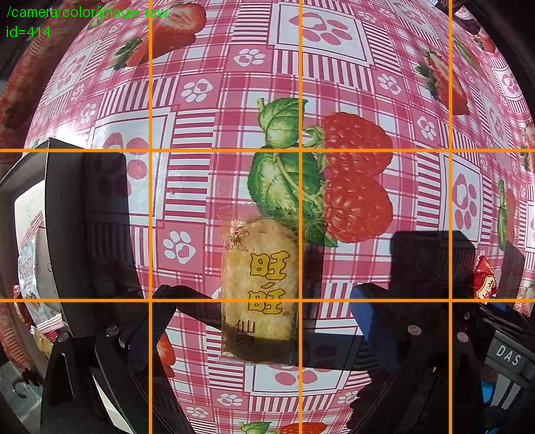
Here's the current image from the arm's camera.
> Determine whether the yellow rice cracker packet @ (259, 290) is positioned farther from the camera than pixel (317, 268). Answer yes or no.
No
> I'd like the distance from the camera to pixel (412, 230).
10.0 centimeters from the camera.
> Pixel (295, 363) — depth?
10.8 centimeters, roughly.
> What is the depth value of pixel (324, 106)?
Somewhere near 9.5 centimeters.
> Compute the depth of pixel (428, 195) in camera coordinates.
It's roughly 9.8 centimeters from the lens.
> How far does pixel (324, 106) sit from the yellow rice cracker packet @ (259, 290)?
Around 9.9 centimeters, point to point.
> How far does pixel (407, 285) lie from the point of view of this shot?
It's about 10.1 centimeters away.
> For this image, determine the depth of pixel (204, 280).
Looks like 10.4 centimeters.
